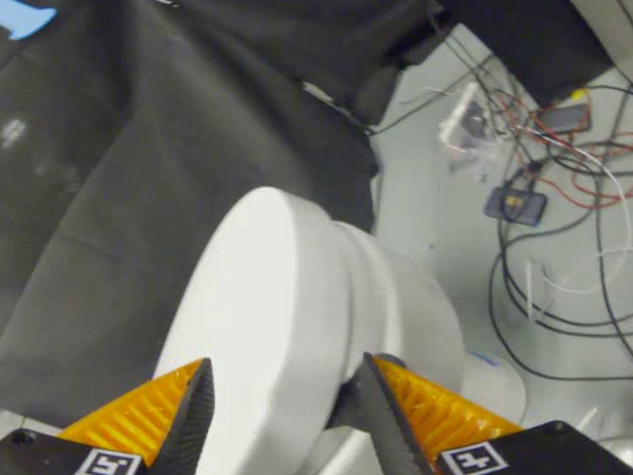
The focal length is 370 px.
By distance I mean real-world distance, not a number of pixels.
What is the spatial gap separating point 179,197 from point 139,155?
0.129 metres

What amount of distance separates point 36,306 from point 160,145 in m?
0.441

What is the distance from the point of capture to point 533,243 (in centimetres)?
41.4

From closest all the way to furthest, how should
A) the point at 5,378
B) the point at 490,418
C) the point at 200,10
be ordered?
the point at 490,418
the point at 5,378
the point at 200,10

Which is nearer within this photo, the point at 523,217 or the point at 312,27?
the point at 523,217

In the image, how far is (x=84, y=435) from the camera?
7.0cm

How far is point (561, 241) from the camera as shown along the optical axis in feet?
1.223

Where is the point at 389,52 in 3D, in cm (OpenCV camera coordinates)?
(20.7, -57.0, 86.7)

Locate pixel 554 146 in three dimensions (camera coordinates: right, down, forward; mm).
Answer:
(334, -139, 419)

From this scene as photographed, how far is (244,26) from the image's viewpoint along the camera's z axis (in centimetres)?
81.1

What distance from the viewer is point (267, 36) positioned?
2.733ft

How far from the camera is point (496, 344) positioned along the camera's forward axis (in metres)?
0.403

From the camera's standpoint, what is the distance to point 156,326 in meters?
0.607

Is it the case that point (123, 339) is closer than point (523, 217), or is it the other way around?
point (523, 217)

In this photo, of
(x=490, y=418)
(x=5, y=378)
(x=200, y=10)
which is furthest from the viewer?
(x=200, y=10)

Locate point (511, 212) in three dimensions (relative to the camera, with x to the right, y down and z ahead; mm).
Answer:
(273, -38, 464)

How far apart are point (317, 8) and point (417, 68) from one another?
1.083 ft

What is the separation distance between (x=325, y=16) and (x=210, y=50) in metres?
0.319

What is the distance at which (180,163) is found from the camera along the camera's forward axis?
0.710 m

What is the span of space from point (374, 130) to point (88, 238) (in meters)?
0.828

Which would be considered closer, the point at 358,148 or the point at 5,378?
the point at 5,378

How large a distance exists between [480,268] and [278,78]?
0.728m

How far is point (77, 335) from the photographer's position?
51.8 cm
